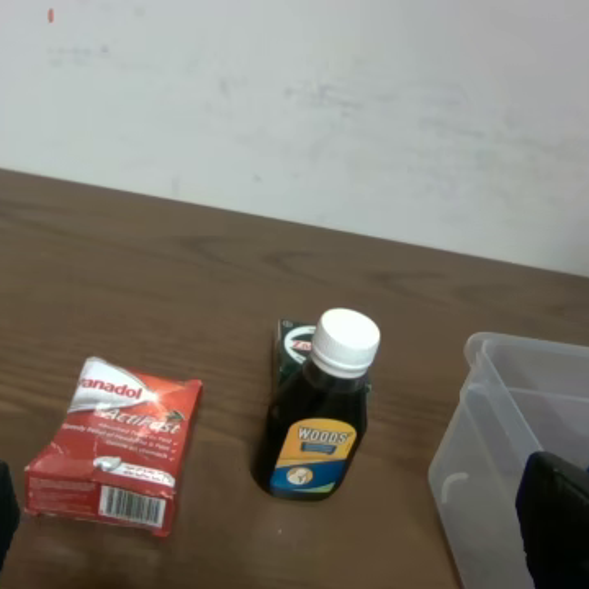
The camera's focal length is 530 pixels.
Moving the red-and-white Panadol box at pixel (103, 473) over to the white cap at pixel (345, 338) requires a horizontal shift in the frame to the right.
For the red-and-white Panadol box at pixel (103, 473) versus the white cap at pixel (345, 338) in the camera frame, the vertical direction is down.
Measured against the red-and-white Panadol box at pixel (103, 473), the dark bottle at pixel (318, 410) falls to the right in the image.
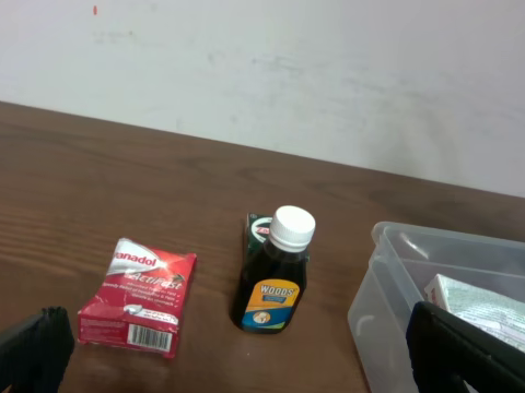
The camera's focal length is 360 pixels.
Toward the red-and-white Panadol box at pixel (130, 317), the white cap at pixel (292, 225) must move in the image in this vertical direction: down.
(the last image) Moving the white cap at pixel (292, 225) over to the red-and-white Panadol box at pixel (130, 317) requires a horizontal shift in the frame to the left.
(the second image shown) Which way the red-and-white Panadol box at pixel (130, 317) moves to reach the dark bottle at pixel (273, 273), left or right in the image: right.
